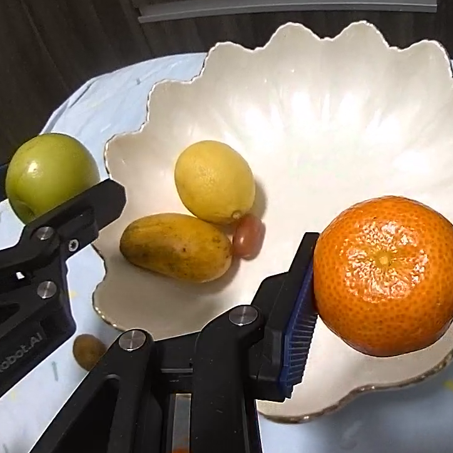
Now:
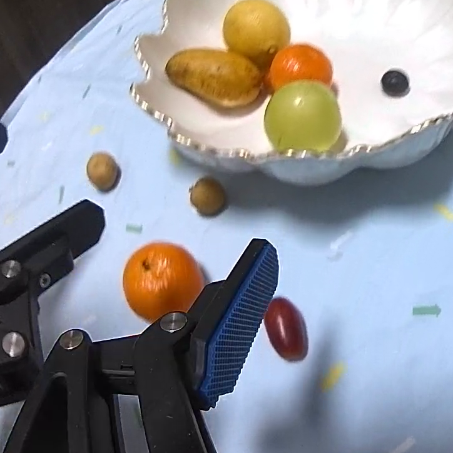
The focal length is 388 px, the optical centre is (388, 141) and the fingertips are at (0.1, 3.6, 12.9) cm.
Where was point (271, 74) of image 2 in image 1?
[240, 239]
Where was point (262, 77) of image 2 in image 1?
[232, 245]
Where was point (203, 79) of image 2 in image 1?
[169, 263]
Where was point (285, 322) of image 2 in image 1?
out of view
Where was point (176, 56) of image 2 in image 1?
[130, 231]
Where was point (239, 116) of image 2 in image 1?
[216, 290]
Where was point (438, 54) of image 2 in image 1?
[427, 180]
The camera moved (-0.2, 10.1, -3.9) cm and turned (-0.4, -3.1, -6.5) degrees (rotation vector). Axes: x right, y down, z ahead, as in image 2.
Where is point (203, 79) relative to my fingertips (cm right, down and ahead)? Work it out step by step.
In image 1: (169, 263)
Lens distortion: too large to triangulate
Depth by eye ≈ 24.4 cm
Right of the camera ≈ -12.9 cm
Down from the camera ≈ -4.3 cm
From the fingertips = (right, down, depth) - fingertips = (-12.9, -4.3, 24.4) - (0.1, 3.6, 12.9) = (-13.0, -7.9, 11.5) cm
If I closed now, would that point be between the fingertips? no
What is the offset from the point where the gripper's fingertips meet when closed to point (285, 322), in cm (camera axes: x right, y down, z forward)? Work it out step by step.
In image 1: out of view, so can't triangulate
Depth by eye ≈ 16.7 cm
Right of the camera ≈ -5.0 cm
Down from the camera ≈ 8.7 cm
From the fingertips = (right, down, depth) - fingertips = (-5.0, 8.7, 16.7) - (0.1, 3.6, 12.9) = (-5.1, 5.1, 3.8) cm
If I closed now, would that point be between the fingertips? no
